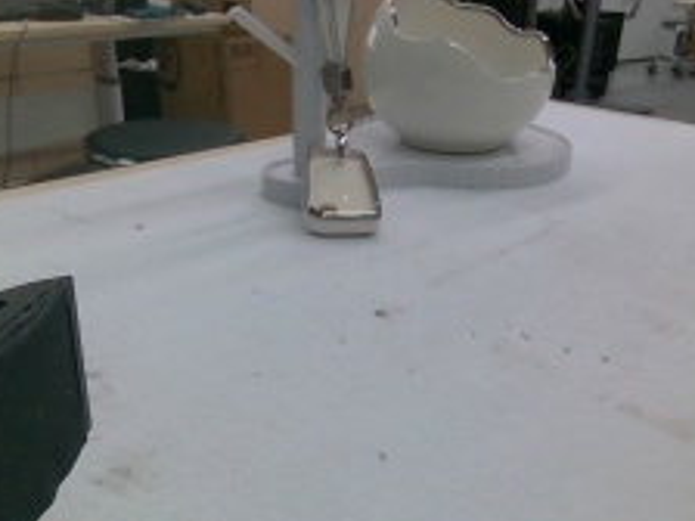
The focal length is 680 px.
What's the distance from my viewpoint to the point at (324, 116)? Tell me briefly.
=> The camera is separated from the point at (324, 116) by 39.9 cm.
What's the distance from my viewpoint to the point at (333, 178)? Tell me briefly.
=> The camera is separated from the point at (333, 178) by 38.4 cm.
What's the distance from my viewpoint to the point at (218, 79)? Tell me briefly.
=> The camera is separated from the point at (218, 79) by 230.8 cm.
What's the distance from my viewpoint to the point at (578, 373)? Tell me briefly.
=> The camera is separated from the point at (578, 373) by 24.4 cm.
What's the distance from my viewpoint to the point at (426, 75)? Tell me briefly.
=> The camera is separated from the point at (426, 75) by 43.1 cm.
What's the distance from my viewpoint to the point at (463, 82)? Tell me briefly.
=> The camera is separated from the point at (463, 82) by 42.7 cm.
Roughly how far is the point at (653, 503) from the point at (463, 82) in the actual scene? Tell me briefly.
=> The real-world distance between the point at (653, 503) and the point at (463, 82) is approximately 30.1 cm.
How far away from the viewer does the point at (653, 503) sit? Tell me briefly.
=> The camera sees the point at (653, 503) at a depth of 18.6 cm.
